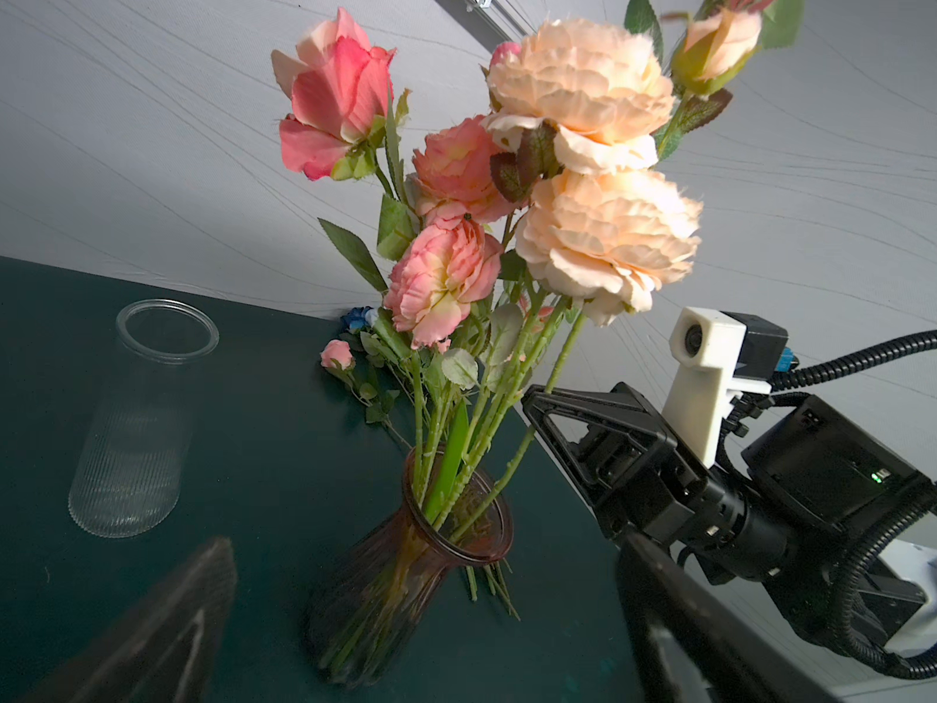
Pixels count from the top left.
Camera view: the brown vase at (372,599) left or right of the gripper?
Left
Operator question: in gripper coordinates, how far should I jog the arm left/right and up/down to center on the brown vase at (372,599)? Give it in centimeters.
Left 3.7 centimeters, then down 22.9 centimeters
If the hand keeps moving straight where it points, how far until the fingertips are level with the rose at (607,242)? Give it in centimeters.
9.4 centimeters
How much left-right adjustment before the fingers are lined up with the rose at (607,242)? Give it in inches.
Right 3.0 inches
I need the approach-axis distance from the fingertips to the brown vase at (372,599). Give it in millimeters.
135 millimeters
